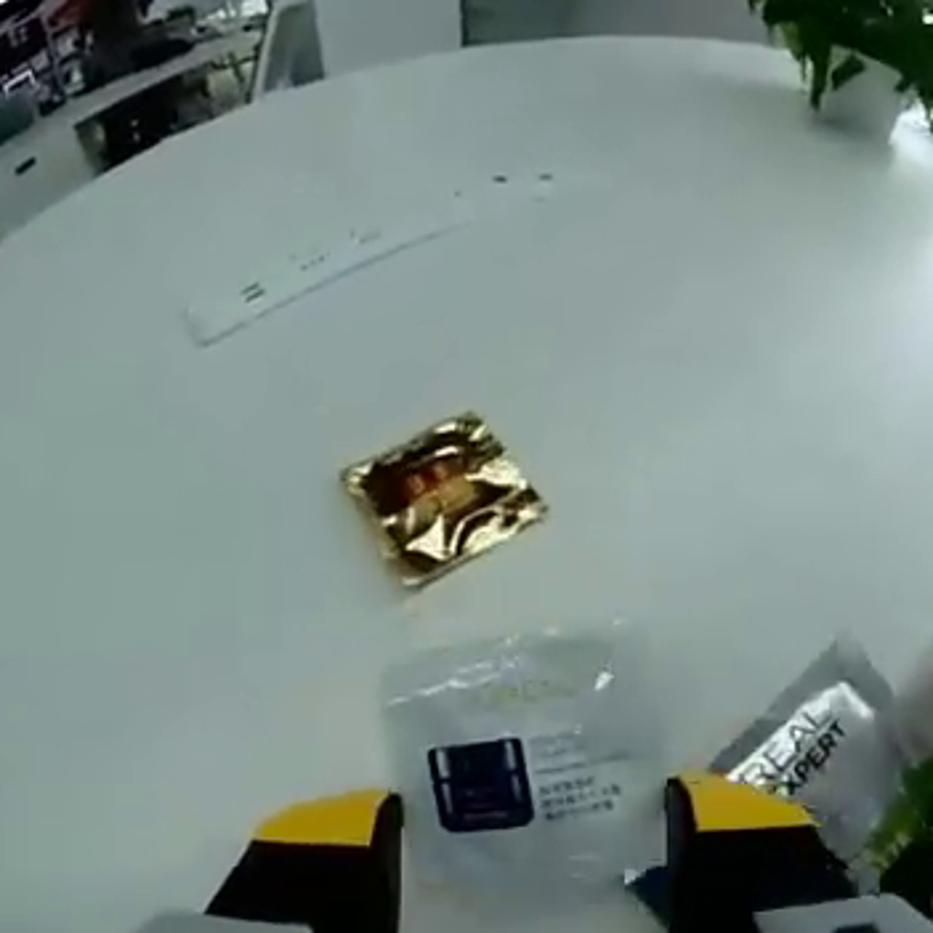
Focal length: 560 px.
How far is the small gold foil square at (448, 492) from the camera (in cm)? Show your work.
Actual size ≈ 5.9 cm
Edges: (378, 530), (510, 460)
Size in pixels = √((510 − 378)² + (530 − 460)²) = 149 px
Distance from the camera = focal length × actual size ÷ size in pixels = 560 × 5.9 ÷ 149 = 22.2 cm
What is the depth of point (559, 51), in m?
0.663
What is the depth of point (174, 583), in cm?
20.2
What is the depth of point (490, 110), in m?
0.467
